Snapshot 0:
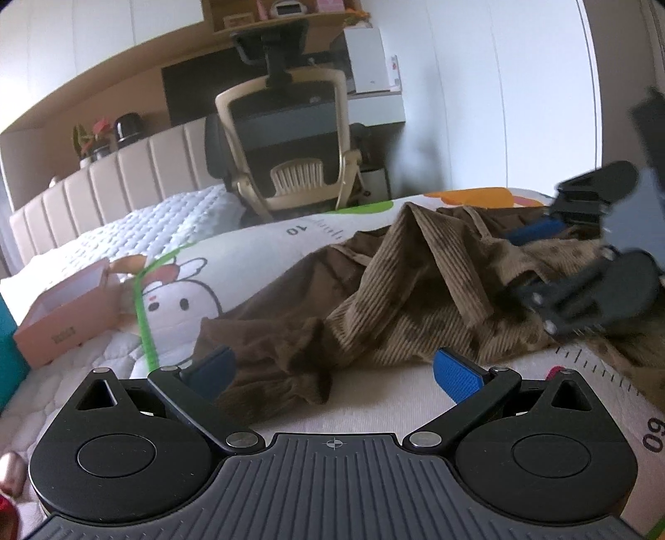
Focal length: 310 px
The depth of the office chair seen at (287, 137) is 1085 mm.
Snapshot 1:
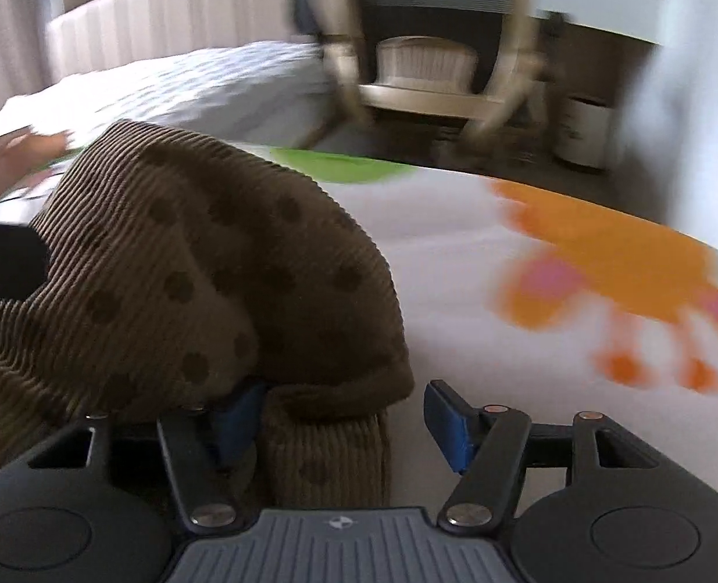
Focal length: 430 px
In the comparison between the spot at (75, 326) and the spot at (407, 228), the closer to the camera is the spot at (75, 326).
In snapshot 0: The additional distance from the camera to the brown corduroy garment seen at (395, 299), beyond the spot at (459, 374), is 112 mm.
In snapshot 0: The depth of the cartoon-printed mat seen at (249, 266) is 406 mm.
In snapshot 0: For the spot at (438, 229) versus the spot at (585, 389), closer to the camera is the spot at (585, 389).
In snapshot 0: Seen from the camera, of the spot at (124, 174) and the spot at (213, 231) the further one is the spot at (124, 174).
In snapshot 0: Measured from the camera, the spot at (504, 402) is 74 mm away.
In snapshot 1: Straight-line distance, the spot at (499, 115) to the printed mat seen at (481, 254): 699 mm.
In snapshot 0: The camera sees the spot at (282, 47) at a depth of 846 mm.
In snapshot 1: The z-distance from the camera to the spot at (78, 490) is 55 mm.
